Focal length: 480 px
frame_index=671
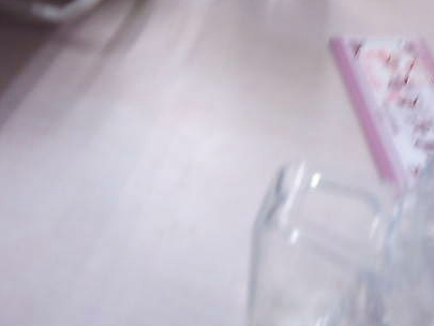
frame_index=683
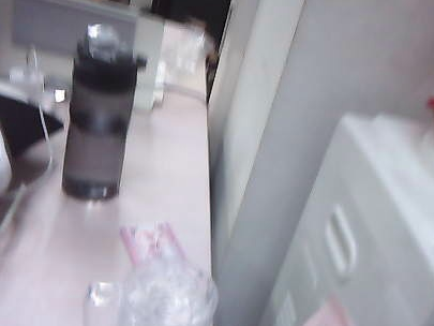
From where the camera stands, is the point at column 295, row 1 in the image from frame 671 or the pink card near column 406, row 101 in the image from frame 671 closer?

That's the pink card near column 406, row 101 in the image from frame 671.

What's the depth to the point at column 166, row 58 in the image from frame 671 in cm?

Its depth is about 25.1 cm.

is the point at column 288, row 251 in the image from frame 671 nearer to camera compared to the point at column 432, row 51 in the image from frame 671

Yes.

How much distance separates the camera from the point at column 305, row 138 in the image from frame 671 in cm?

22.7 cm.

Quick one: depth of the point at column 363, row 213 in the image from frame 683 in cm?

It's roughly 43.7 cm from the lens.

